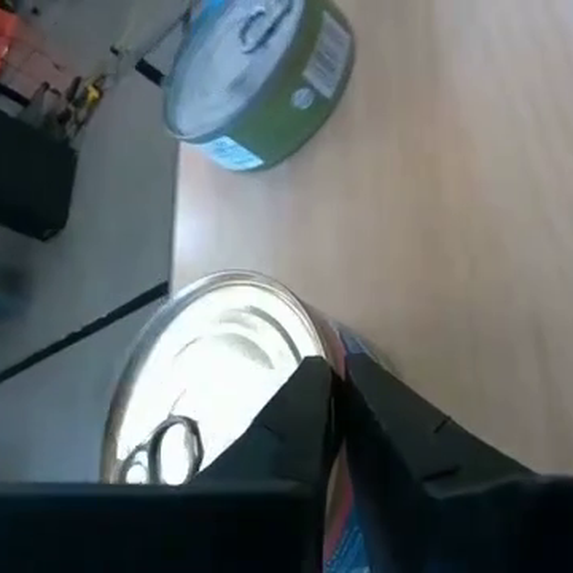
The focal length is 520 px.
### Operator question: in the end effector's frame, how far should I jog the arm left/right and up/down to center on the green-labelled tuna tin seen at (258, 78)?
Left by 2.3 centimetres, up by 6.4 centimetres.

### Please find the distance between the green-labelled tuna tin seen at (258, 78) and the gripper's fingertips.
12.7 centimetres.

